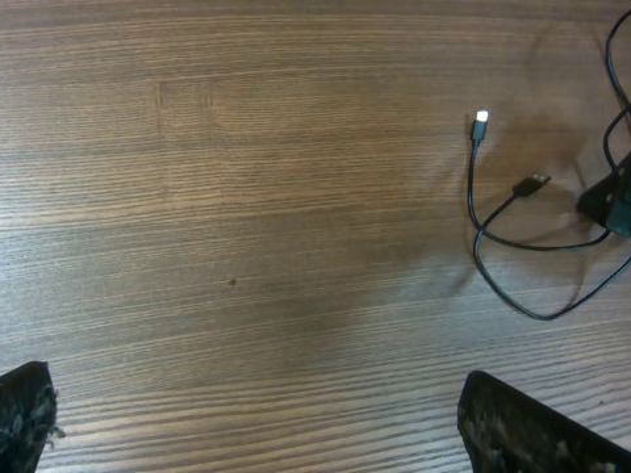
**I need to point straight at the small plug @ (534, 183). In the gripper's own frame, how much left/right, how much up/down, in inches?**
9.2 to the right; 1.8 down

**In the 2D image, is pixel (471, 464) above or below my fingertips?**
below

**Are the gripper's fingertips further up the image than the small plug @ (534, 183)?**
no

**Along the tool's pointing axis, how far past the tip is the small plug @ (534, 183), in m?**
0.277

